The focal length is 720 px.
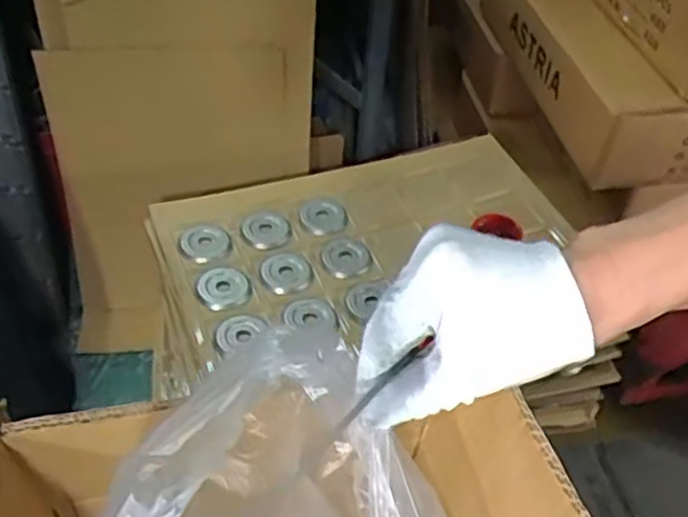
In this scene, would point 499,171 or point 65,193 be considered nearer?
point 499,171

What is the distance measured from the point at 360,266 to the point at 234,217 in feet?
0.877

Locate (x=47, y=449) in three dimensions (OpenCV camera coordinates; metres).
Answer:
(-0.154, 0.099, 0.376)

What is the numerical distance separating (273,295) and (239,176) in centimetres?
94.1

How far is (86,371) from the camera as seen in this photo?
1650 mm

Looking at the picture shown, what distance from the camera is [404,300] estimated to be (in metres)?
0.313

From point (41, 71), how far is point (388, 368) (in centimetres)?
149.2

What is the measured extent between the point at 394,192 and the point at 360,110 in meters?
0.764

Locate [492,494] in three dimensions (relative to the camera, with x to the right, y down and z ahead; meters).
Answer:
(0.086, 0.135, 0.416)

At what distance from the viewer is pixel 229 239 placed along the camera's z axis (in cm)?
130.6

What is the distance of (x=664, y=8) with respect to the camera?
1256 mm

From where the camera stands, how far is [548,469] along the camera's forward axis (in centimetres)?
36.0

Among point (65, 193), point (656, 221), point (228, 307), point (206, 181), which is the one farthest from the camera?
point (206, 181)

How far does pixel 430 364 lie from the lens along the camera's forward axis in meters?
0.315

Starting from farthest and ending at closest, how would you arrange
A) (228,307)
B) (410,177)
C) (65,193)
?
(65,193)
(410,177)
(228,307)

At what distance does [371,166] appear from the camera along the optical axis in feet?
4.533

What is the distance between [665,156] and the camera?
50.63 inches

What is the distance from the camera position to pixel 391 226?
1.332 meters

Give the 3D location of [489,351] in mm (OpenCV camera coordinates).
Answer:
(63, 40, 312)

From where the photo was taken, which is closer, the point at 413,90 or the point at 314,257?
the point at 314,257

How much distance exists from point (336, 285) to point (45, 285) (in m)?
0.848

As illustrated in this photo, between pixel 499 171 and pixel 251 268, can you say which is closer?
pixel 251 268

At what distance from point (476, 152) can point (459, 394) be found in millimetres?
1161
